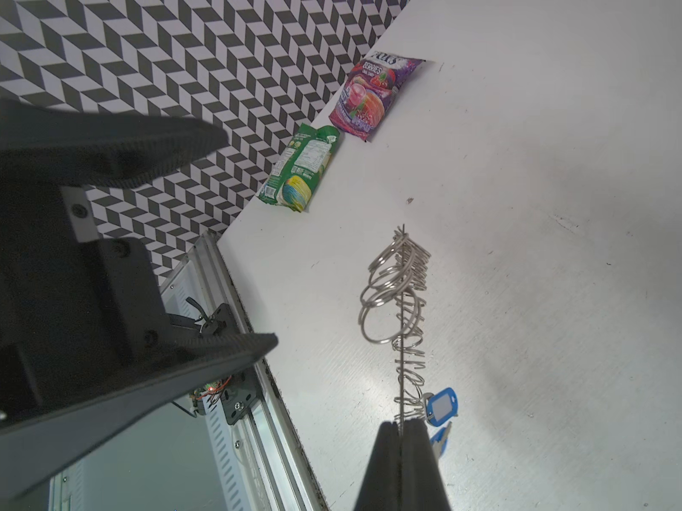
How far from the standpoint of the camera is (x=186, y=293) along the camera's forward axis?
608 mm

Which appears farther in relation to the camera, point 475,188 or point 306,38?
point 306,38

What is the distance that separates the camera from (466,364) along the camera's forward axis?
0.943 ft

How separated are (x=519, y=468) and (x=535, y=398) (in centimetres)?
6.1

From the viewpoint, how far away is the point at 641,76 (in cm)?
27.8

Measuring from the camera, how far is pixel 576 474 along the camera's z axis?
0.209 m

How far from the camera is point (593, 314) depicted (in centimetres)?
23.6

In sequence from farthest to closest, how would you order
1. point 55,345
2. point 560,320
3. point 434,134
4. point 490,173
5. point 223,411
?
point 223,411 > point 434,134 > point 490,173 > point 560,320 > point 55,345

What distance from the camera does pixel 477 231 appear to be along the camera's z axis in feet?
1.077

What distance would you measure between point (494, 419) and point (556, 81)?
388mm

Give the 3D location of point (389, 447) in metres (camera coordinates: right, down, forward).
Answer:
(0.014, 0.049, 0.075)

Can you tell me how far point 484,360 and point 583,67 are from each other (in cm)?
35.7

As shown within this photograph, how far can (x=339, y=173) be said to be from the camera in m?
0.504

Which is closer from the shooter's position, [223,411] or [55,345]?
[55,345]

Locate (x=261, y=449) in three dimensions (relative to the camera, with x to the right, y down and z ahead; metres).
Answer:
(-0.106, 0.250, 0.405)

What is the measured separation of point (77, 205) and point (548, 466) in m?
0.361

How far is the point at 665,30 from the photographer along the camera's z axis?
0.279 m

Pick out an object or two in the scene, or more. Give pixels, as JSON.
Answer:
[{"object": "blue-tagged key", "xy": [440, 405]}]
